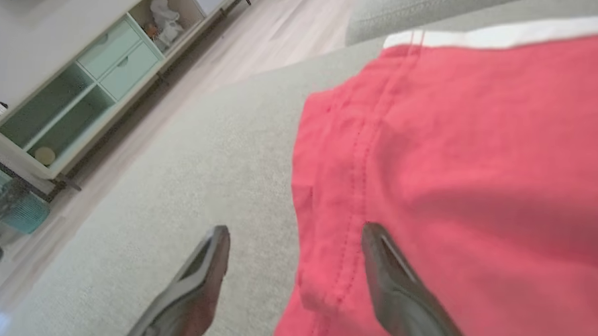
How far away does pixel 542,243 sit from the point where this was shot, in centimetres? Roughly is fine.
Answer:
~8 cm
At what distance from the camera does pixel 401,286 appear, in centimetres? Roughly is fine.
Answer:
~8 cm
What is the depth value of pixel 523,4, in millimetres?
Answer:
~255 mm
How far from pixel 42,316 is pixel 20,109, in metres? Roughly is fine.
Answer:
~1.84 m
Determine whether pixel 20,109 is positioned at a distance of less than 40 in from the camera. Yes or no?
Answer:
No
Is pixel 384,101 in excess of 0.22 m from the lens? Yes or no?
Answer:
No
